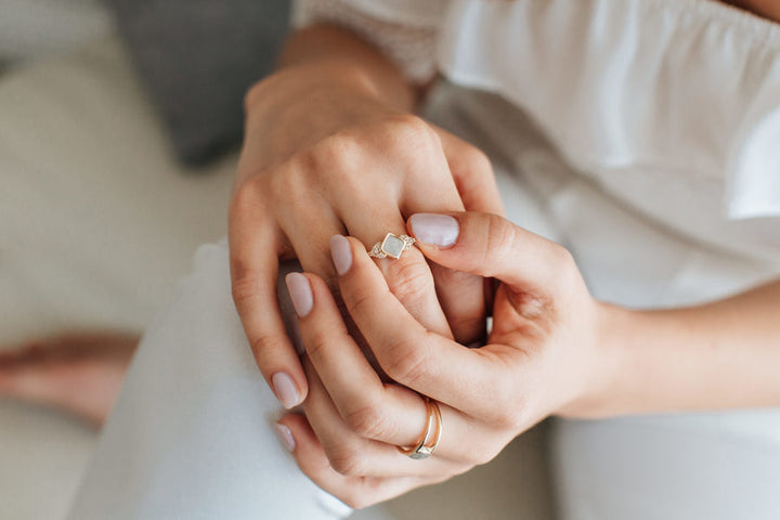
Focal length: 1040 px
Figure out the length of the gold ring at (427,434). A rough figure will do. Tell me briefly.
Answer:
About 2 cm.
What's the camera depth reading for the gold ring at (427,434)? A rough figure will do. Tell me briefly.
Answer:
Estimated at 31 cm.
